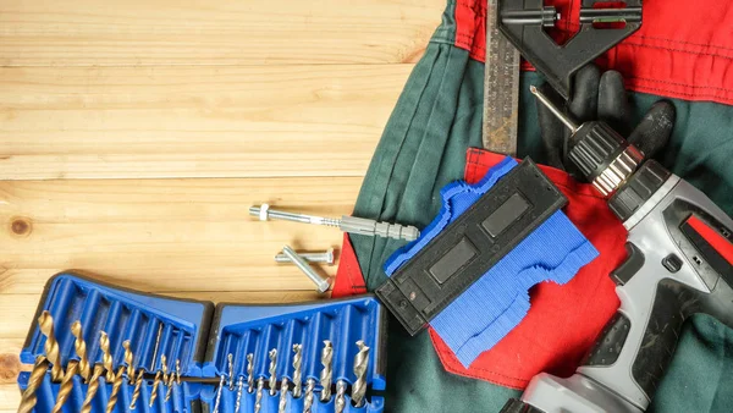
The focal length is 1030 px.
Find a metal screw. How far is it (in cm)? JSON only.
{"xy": [309, 257], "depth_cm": 76.4}
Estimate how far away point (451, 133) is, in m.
0.763
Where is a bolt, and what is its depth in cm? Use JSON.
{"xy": [290, 216], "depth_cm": 75.7}
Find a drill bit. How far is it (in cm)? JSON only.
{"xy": [50, 345], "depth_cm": 70.7}
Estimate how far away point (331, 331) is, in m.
0.737
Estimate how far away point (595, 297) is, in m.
0.736
